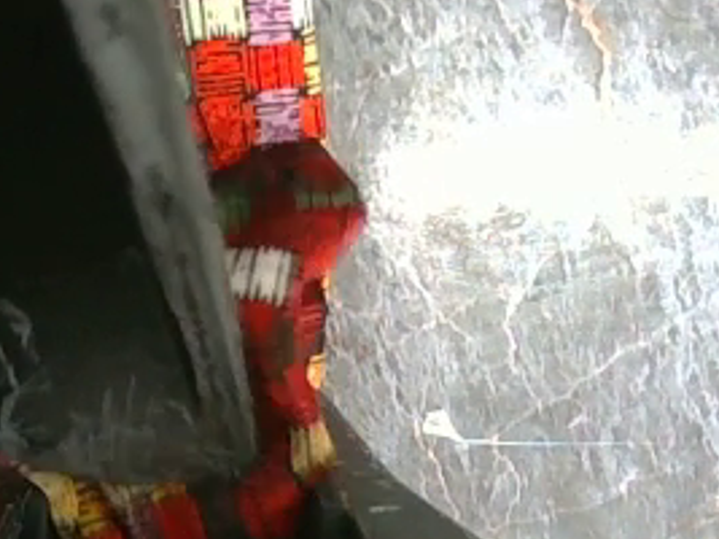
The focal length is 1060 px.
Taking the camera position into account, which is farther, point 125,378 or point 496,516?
point 496,516

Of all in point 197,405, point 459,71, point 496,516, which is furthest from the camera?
point 496,516

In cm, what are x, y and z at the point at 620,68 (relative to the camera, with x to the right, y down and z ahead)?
(3.3, -2.5, 14.1)

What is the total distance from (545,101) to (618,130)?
0.035ft

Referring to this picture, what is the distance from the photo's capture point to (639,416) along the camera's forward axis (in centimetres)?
16.0

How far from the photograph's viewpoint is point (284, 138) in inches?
5.06

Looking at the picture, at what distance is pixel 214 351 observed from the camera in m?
0.091

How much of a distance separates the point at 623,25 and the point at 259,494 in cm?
7.4

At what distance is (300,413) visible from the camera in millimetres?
114

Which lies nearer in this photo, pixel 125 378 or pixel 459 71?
pixel 125 378

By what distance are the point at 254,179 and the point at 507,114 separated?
3.6 centimetres

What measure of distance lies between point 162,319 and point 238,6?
52mm

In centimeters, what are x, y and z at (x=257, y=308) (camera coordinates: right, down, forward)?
(-1.2, 0.4, 11.7)

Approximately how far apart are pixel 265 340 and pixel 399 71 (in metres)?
0.042

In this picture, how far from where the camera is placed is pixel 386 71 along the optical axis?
0.450 feet

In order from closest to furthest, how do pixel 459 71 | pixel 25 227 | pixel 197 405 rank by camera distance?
pixel 25 227, pixel 197 405, pixel 459 71

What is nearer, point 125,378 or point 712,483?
point 125,378

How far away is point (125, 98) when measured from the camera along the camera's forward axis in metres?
0.062

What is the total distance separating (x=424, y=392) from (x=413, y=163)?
0.112 feet

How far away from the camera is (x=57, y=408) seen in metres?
0.090

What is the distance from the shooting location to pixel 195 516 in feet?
0.363

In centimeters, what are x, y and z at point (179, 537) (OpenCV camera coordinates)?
(-1.9, 2.9, 11.1)

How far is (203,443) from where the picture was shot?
0.101 meters
